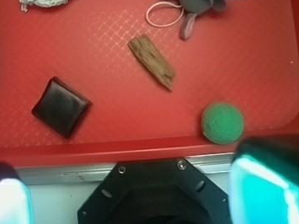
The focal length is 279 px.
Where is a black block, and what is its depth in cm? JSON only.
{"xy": [61, 107], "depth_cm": 26.5}
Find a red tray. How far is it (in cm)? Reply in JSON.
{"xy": [120, 143], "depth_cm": 27.9}
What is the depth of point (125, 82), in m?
0.287
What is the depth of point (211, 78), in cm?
28.9
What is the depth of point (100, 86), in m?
0.287
